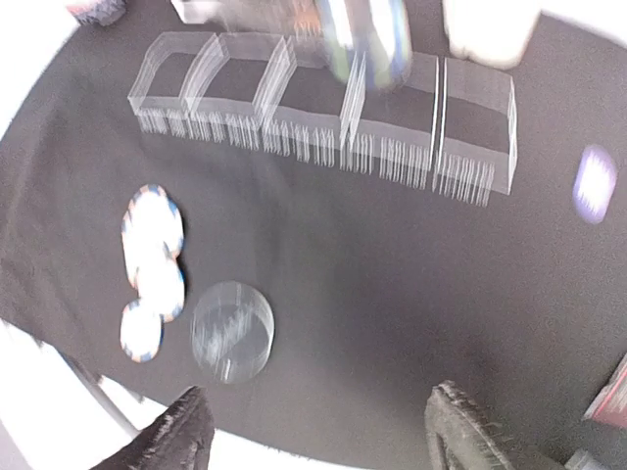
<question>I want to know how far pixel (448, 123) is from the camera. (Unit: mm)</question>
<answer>I'd estimate 281 mm.</answer>
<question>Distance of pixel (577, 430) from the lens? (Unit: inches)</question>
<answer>It's 7.5 in away.</answer>
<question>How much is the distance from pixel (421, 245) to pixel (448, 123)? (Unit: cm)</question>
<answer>That's roughly 12.3 cm.</answer>
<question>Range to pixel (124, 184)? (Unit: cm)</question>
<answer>The depth is 27.5 cm.</answer>
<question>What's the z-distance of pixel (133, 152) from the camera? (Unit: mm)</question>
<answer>Estimated at 286 mm.</answer>
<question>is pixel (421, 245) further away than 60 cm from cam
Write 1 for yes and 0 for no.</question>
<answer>0</answer>
